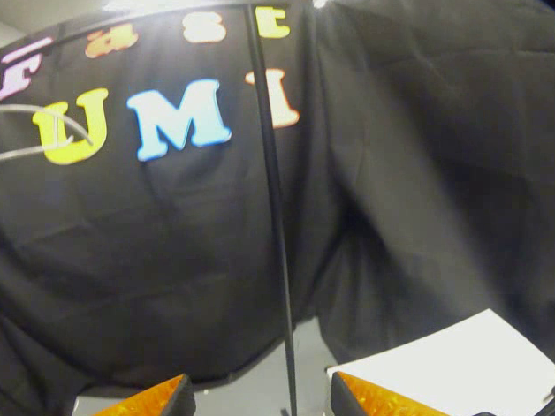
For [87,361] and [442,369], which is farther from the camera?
[87,361]

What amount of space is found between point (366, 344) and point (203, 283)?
2.805ft

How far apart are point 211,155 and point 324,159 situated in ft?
1.64

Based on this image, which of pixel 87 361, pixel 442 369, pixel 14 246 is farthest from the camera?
pixel 87 361

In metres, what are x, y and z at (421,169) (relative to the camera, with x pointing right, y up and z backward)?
(0.482, 0.164, -0.859)

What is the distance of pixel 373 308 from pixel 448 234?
1.903 feet

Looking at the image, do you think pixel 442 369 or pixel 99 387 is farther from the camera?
pixel 99 387

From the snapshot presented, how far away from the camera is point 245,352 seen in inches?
49.45

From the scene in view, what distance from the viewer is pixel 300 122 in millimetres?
1217

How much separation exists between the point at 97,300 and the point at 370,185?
123.5cm

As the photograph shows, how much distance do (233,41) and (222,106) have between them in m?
0.37

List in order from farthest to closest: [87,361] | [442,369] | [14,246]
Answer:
[87,361] → [14,246] → [442,369]

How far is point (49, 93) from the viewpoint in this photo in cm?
77.3

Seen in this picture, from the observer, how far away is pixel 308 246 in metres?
1.38

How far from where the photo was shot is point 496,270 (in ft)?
2.03

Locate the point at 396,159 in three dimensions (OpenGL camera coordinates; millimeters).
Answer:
(430, 213, -959)

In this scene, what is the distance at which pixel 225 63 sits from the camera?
3.428 ft

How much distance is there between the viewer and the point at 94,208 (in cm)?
92.6

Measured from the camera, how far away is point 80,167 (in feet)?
2.93

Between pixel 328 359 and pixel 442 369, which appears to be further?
pixel 328 359

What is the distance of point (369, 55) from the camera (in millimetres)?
937

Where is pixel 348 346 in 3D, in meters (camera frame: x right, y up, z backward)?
(0.388, -0.803, -1.277)

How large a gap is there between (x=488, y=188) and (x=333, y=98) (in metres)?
0.78
